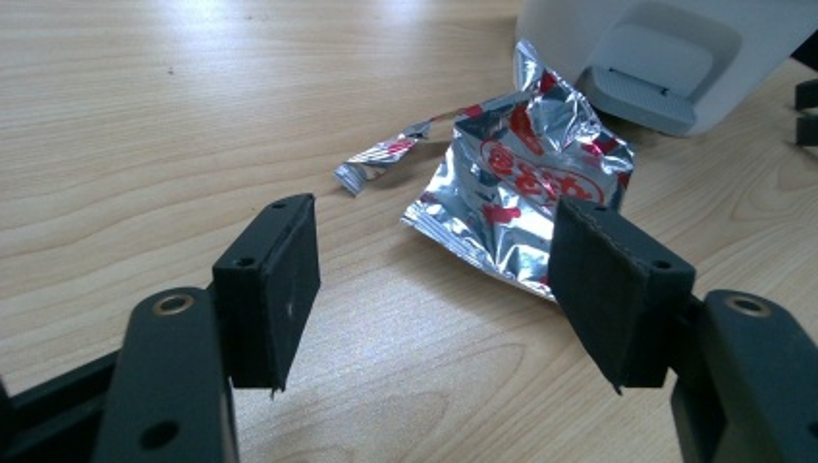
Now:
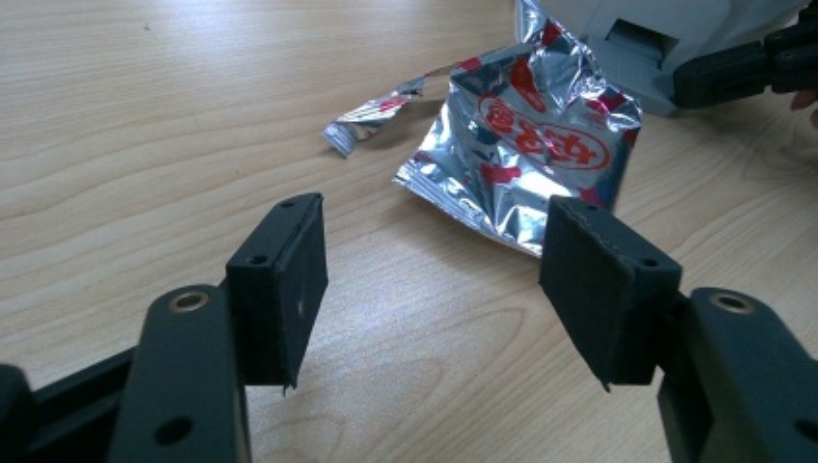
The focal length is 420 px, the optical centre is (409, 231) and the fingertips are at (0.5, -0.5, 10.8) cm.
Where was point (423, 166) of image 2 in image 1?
[429, 207]
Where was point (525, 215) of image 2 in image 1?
[525, 253]
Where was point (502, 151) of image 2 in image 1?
[503, 192]
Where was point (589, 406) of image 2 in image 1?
[588, 440]
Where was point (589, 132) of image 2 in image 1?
[584, 174]
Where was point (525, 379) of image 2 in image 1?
[526, 413]
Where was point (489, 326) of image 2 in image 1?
[490, 361]
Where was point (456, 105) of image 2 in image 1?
[459, 149]
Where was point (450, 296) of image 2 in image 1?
[453, 331]
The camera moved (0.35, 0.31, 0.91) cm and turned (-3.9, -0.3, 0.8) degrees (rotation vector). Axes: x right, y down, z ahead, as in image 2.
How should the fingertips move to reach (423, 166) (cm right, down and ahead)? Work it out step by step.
Match in image 1: (429, 207)
Lens distortion: small, but the parallax is too slight for a reliable depth
Depth ≈ 16.2 cm
Right of the camera = (x − centre x) × depth ÷ focal length = (423 − 409) × 16.2 ÷ 420 = 0.5 cm
Down from the camera = (y − centre y) × depth ÷ focal length = (166 − 231) × 16.2 ÷ 420 = -2.5 cm
From the fingertips = (right, down, depth) − fingertips = (0.5, -2.5, 16.2) − (0.5, -0.5, 10.8) = (0.0, -2.0, 5.4) cm
If I closed now, would that point be between the fingertips? no
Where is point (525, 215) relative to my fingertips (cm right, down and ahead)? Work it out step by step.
Match in image 1: (525, 253)
Lens distortion: small
With the camera's turn undone = (525, 253) rotated by (3.9, 0.3, -0.8) degrees = (527, 223)
Shift in y = 223 − 215 = 8 px, too small to triangulate
Depth ≈ 17.0 cm
Right of the camera = (x − centre x) × depth ÷ focal length = (525 − 409) × 17.0 ÷ 420 = 4.7 cm
Down from the camera = (y − centre y) × depth ÷ focal length = (215 − 231) × 17.0 ÷ 420 = -0.6 cm
From the fingertips = (right, down, depth) − fingertips = (4.7, -0.6, 17.0) − (0.5, -0.5, 10.8) = (4.2, -0.1, 6.2) cm
If I closed now, would that point be between the fingertips? no
